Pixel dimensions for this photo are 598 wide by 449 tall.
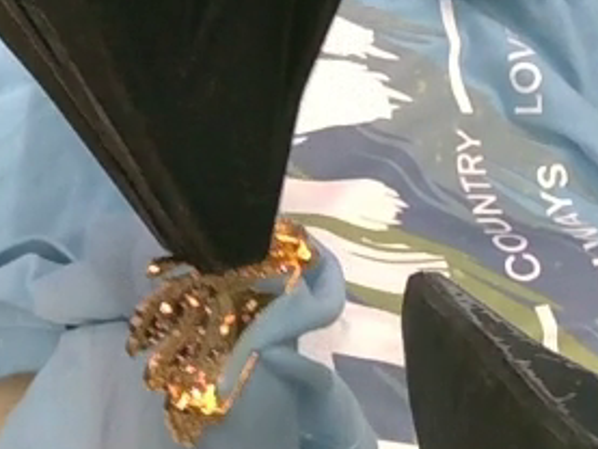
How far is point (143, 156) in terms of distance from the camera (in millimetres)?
125

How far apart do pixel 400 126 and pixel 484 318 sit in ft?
0.817

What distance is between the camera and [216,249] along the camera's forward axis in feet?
0.459

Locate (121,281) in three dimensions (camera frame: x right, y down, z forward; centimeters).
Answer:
(-5.4, 1.7, 28.4)

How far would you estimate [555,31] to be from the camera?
377 mm

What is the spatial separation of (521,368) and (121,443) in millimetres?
191

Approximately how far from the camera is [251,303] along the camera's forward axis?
15.5 cm

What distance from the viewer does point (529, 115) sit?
1.225 ft

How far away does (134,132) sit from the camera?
122mm

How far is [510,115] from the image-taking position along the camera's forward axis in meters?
0.376

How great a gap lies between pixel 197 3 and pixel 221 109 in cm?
1.7

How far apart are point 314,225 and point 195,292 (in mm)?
194

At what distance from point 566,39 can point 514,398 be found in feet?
1.005

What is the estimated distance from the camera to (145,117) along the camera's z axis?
0.120 meters

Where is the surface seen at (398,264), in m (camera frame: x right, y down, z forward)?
(0.035, 0.014, 0.338)

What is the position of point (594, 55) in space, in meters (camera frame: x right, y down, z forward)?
(0.121, -0.070, 0.387)

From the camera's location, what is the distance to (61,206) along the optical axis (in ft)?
1.081

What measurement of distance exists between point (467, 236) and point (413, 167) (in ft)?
0.113
